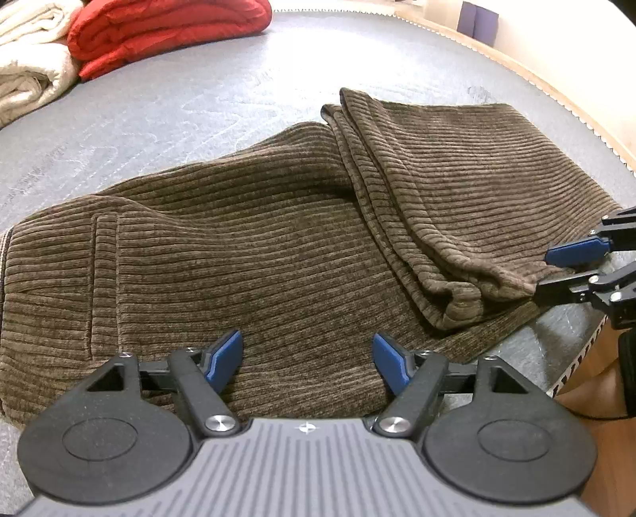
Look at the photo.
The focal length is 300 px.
The spot at (145,123) appears at a camera distance of 0.371 meters.
Checking the spot at (385,216) against the spot at (91,107), the farther from the camera turns out to be the spot at (91,107).
The spot at (336,43) sits 0.632 meters from the camera.
The spot at (141,242) is at a depth of 0.144 meters.
